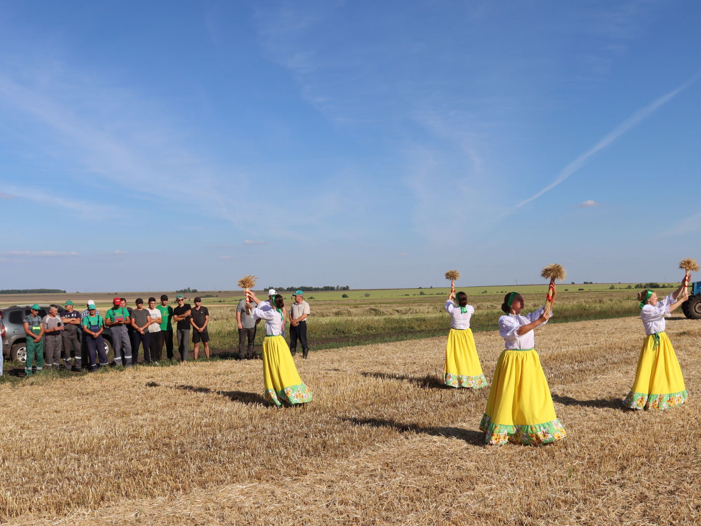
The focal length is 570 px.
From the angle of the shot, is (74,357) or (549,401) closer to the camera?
(549,401)

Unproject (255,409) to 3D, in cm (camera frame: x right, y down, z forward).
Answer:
(-175, 270, 1052)

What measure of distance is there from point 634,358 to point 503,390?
977 centimetres

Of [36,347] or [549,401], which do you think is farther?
[36,347]

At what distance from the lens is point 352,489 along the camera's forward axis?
241 inches

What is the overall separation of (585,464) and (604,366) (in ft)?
27.1

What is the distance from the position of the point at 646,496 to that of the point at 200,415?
7356 millimetres

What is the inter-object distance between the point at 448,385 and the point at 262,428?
436 centimetres

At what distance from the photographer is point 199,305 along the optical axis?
17.7 m

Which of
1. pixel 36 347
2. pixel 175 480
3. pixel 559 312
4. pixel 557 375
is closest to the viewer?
pixel 175 480

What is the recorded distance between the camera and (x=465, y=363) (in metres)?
11.6

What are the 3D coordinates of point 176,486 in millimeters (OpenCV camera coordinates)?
(-1984, 2559, 6556)

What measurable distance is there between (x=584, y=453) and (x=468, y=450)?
1423 millimetres

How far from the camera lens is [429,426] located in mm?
8735

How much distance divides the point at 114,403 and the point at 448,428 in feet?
22.9

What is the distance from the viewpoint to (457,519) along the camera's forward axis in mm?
5183

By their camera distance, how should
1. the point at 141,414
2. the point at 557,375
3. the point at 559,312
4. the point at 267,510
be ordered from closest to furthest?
the point at 267,510
the point at 141,414
the point at 557,375
the point at 559,312

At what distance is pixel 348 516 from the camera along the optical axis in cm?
543

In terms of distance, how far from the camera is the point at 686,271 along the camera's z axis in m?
8.09

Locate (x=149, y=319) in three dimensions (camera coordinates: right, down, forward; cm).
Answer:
(-585, 167, 1689)

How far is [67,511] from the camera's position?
598 cm

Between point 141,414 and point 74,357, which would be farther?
point 74,357

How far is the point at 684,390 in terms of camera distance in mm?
9214
